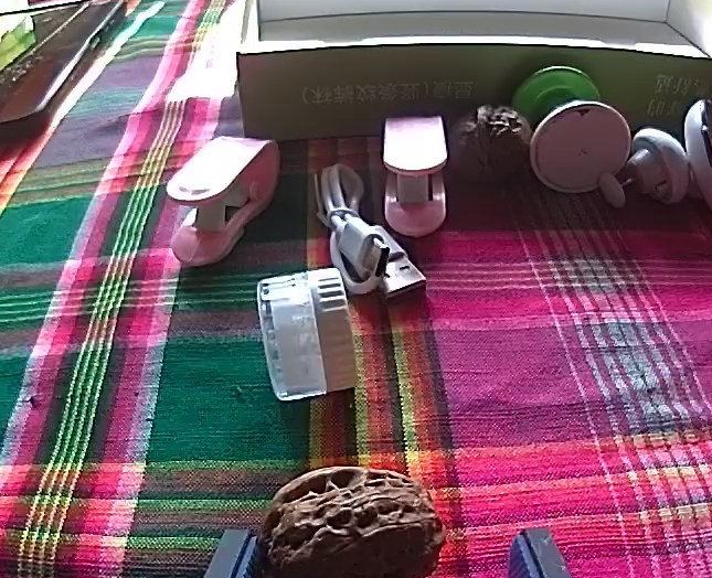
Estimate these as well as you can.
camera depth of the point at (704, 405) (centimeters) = 14.9
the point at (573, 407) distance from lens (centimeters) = 14.9
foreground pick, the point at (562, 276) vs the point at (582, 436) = point at (582, 436)
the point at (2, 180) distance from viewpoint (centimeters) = 24.4
